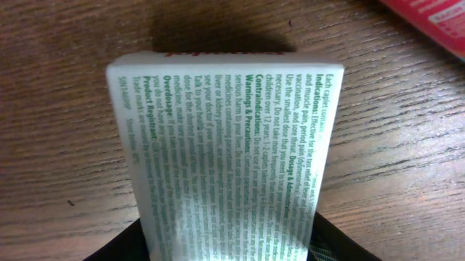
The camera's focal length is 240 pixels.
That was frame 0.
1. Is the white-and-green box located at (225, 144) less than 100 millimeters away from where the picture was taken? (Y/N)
Y
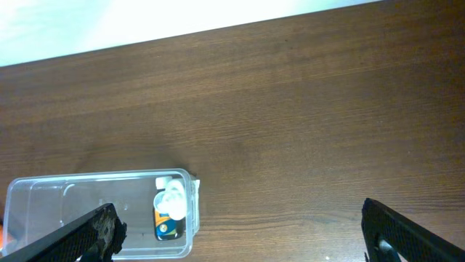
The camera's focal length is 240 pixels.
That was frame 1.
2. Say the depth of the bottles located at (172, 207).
Approximately 362 millimeters
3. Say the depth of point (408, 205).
Approximately 415 millimeters
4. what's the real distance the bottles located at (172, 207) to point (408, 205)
Approximately 411 millimeters
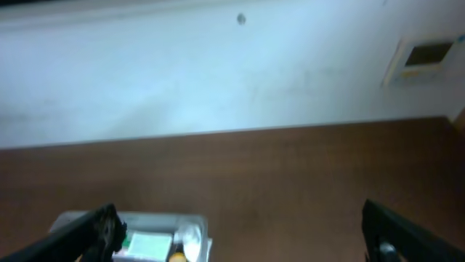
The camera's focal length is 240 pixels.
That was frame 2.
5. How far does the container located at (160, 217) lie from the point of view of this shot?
Approximately 466 millimeters
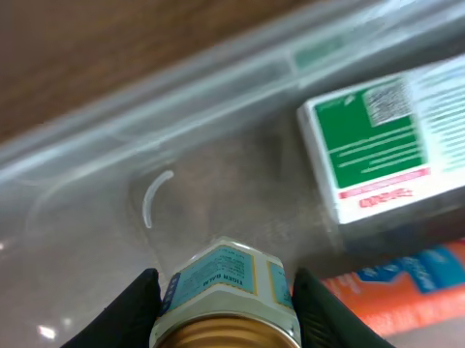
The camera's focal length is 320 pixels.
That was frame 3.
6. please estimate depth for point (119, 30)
Approximately 154 millimeters
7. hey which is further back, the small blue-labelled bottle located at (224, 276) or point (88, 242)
Point (88, 242)
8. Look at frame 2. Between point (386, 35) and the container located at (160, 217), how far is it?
Approximately 610 millimeters
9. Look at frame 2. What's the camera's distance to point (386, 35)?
Approximately 506 millimeters
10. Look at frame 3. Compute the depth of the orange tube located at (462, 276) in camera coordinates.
Approximately 121 millimeters
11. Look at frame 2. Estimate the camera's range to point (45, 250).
Approximately 60 millimeters
